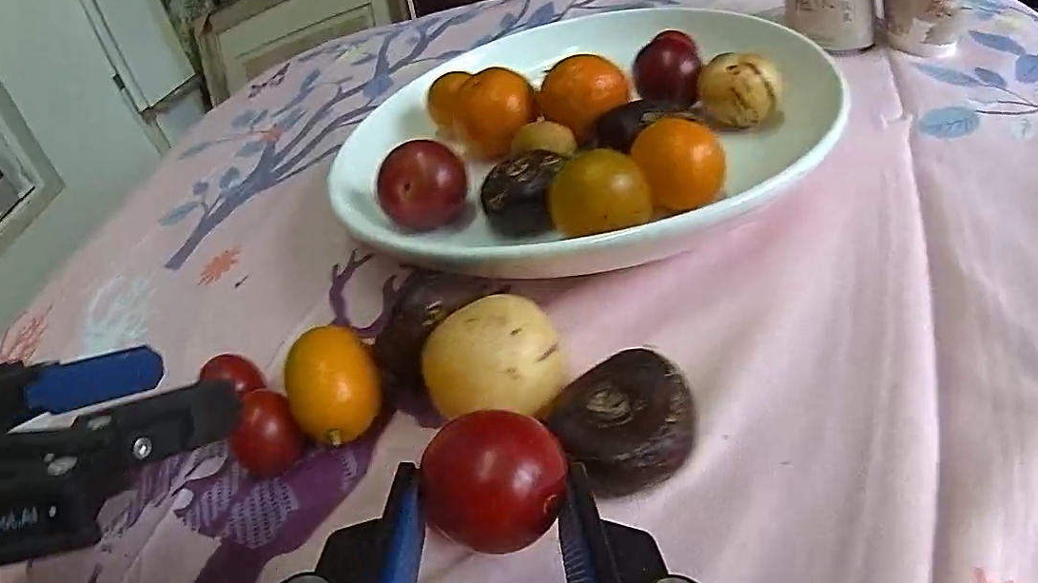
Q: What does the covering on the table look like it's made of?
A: It looks like it is made of fabric.
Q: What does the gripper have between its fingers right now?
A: A round red fruit
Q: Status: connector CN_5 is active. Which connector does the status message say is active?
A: CN_5
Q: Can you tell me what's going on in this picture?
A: A gripper holds a round red fruit above a pink patterned tablecloth, with more fruits and dark roundish items on the table and in a pale oval dish.
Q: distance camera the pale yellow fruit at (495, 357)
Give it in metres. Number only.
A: 0.162
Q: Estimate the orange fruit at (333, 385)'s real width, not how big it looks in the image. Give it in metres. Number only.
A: 0.033
